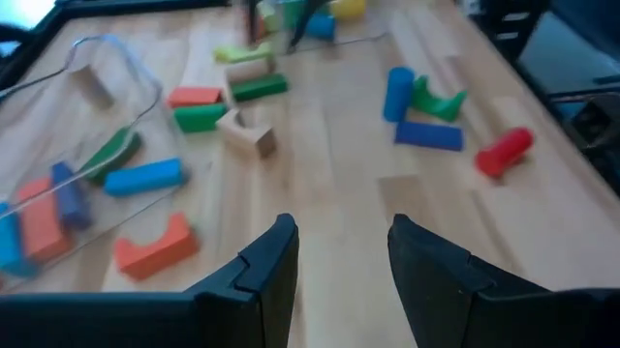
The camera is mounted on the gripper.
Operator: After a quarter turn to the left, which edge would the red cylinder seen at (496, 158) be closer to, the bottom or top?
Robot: Top.
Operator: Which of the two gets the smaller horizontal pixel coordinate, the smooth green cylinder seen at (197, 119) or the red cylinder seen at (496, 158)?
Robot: The smooth green cylinder.
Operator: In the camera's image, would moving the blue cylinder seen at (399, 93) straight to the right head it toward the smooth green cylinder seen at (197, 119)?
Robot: No.
